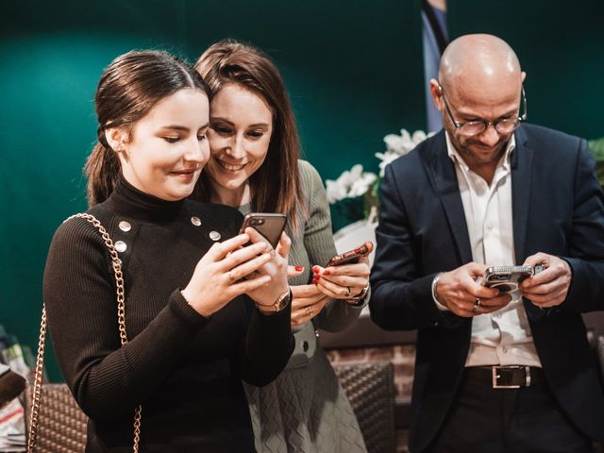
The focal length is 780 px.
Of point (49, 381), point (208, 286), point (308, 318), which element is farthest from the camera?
point (49, 381)

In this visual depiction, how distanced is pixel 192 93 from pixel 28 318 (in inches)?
117

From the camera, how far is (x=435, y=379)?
7.48 ft

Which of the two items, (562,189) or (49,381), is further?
(49,381)

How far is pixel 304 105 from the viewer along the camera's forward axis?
4.29m

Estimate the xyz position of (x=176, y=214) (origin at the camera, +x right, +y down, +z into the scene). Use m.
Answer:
(-0.28, -0.03, 1.71)

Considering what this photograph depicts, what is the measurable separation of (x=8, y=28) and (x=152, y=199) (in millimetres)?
2991

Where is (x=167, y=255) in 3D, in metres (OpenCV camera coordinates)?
(-0.28, 0.06, 1.64)

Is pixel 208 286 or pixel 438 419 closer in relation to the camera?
pixel 208 286

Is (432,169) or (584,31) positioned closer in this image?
(432,169)

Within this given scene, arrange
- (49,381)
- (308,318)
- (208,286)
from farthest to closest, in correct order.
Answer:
(49,381) → (308,318) → (208,286)

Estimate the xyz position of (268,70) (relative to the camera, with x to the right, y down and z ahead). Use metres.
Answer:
(-0.09, -0.42, 2.09)

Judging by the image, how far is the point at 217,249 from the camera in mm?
1455

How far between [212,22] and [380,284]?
2409 mm

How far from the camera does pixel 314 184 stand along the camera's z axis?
222 centimetres

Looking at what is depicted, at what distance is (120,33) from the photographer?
13.7 ft

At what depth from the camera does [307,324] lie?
6.95ft

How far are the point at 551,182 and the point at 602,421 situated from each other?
0.70 meters

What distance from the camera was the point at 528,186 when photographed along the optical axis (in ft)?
7.32

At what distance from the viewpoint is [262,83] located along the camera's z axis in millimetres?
2057

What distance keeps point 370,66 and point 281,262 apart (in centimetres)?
295

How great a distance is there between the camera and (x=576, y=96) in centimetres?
424

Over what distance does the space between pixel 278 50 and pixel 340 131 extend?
557 mm
